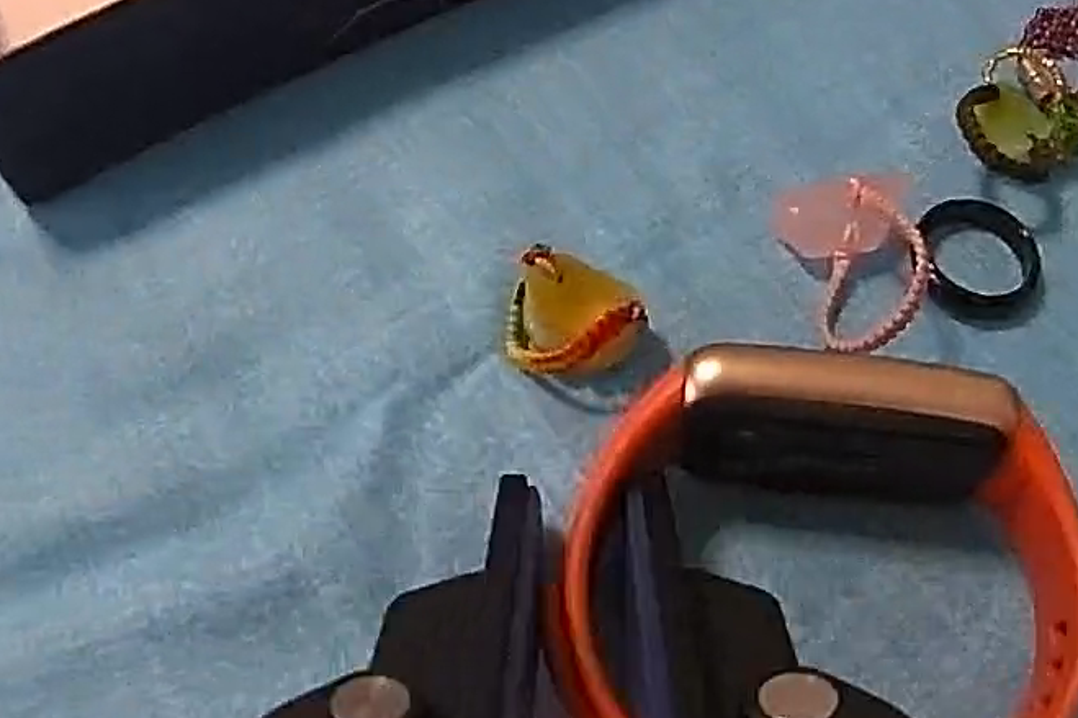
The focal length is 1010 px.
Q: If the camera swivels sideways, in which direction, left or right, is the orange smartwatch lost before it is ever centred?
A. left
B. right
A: A
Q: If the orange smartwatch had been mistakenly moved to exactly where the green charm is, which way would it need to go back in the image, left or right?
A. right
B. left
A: B
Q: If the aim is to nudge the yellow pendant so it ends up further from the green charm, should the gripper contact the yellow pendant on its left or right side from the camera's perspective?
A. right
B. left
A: A
